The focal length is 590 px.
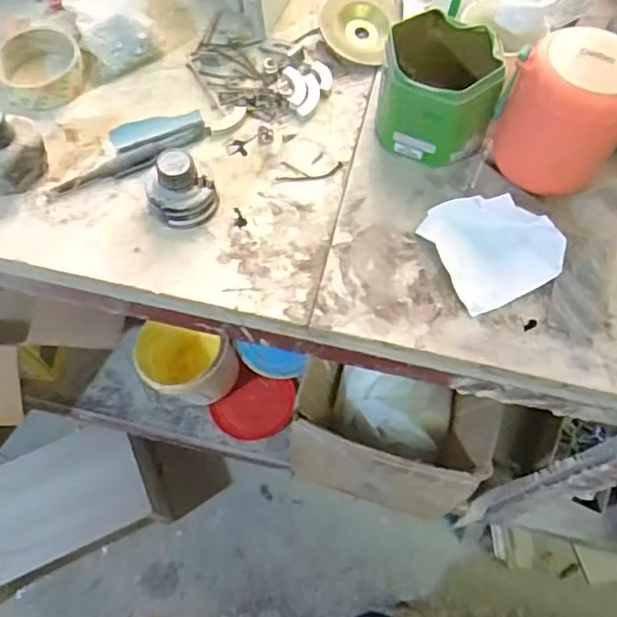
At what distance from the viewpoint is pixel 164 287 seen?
493 millimetres

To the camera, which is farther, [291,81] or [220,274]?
[291,81]

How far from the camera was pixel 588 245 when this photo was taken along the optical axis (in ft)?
1.651

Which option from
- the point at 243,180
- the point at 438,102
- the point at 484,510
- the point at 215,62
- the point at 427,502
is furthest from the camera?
the point at 484,510

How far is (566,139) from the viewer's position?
0.463 meters

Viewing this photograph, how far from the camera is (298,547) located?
4.405 ft

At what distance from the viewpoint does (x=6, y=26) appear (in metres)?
0.630

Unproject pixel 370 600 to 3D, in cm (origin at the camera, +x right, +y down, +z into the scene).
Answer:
(13.5, 63.0, 129.6)

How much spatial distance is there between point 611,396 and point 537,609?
3.418 ft

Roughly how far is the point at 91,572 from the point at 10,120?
1112 mm

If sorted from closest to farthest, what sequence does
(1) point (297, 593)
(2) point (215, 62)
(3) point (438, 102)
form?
1. (3) point (438, 102)
2. (2) point (215, 62)
3. (1) point (297, 593)

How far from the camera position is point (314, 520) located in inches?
53.58

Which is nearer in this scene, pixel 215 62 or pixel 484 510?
pixel 215 62

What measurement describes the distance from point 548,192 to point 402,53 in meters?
0.193

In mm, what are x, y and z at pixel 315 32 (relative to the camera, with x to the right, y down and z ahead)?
(8, -291, 617)

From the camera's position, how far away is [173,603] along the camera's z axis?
128.6 centimetres

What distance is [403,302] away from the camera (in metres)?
0.491

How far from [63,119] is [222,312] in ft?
0.846

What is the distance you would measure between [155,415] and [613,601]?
3.461 ft

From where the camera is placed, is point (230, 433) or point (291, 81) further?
point (230, 433)

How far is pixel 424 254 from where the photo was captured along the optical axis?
0.506 metres

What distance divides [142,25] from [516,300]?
17.64 inches

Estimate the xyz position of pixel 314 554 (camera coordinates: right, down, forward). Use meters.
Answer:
(0.014, 0.549, 1.336)
